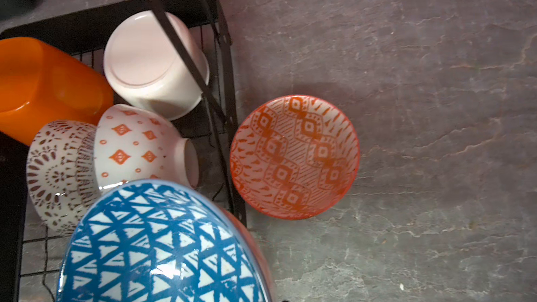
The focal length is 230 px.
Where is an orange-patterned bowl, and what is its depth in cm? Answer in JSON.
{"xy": [294, 156], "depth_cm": 25.7}
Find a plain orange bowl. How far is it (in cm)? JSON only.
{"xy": [33, 85], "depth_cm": 22.4}
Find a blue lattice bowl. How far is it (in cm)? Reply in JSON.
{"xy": [157, 287], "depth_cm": 14.2}
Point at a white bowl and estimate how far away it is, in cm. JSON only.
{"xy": [154, 56], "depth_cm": 24.3}
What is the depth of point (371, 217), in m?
0.26
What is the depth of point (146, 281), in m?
0.14
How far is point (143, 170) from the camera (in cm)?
18.7
